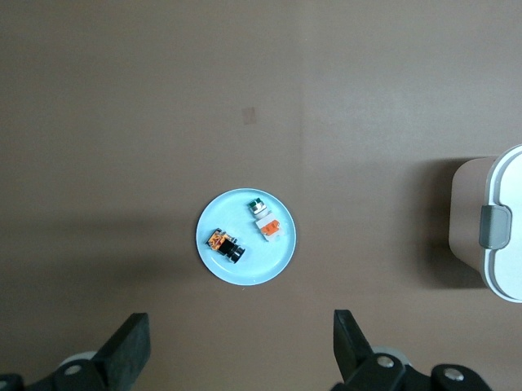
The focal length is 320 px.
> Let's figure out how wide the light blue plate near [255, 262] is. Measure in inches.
7.4 inches
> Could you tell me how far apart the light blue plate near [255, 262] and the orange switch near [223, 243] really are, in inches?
3.0 inches
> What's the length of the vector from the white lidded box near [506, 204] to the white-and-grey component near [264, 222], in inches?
14.4 inches
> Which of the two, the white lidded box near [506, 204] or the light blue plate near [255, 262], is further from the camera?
the light blue plate
